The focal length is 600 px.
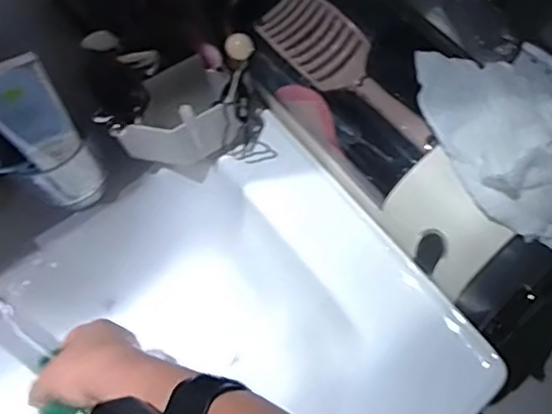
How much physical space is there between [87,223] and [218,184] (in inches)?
5.23

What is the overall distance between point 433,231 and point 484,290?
0.072 m

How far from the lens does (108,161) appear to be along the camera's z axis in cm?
60.3

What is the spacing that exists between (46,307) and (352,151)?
13.79 inches

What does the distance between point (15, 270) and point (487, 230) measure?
438mm

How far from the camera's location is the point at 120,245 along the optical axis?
665 millimetres

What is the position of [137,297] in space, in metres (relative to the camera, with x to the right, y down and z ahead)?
(-0.148, 0.097, 0.709)

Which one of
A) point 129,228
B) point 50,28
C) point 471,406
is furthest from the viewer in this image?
point 129,228

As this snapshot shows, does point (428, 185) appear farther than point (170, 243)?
No

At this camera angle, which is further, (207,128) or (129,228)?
(129,228)

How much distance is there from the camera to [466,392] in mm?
484

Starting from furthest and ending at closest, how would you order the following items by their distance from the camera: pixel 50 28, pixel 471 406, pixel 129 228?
pixel 129 228
pixel 50 28
pixel 471 406

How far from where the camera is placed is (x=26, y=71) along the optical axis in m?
0.466

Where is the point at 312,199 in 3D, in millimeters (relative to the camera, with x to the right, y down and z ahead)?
(38, -9, 603)

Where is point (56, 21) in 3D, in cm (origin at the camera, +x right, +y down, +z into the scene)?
(-18.4, -16.0, 53.5)

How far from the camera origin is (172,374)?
0.461m

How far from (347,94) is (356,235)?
0.458 ft

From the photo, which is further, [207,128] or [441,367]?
[207,128]

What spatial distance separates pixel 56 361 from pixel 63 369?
0.047 ft

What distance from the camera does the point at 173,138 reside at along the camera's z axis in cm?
61.7

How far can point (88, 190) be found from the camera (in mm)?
592

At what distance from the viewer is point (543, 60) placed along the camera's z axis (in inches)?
28.33

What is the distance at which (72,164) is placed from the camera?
0.566m
